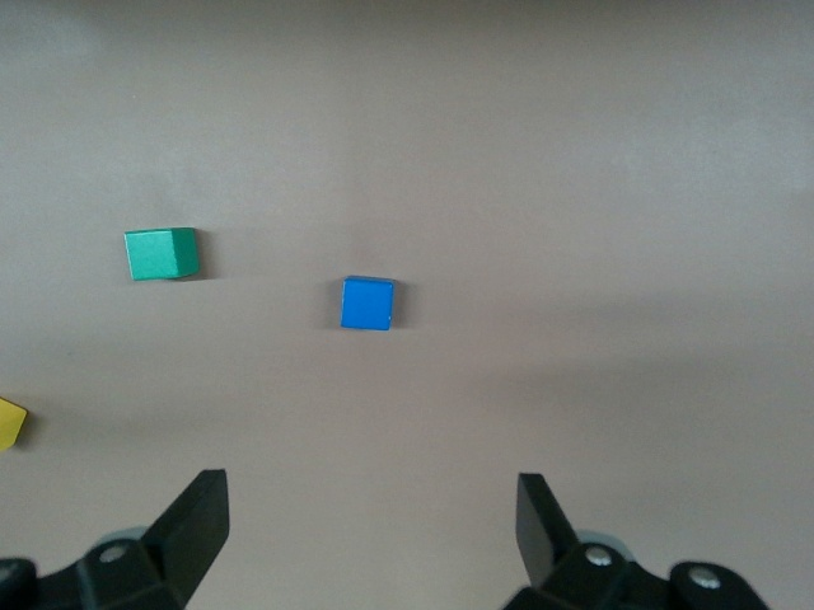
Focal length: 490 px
Filling the blank in 'the green cube at pixel (x=159, y=253) is to the ___ of the blue block at pixel (x=365, y=295)', which word makes it true, left or right?
1) right
2) left
Answer: 2)
Going left to right through the image, is the blue block at pixel (x=365, y=295) the first of the blue block at pixel (x=365, y=295) and the green cube at pixel (x=159, y=253) you would count?
1) no
2) yes
Answer: 1)
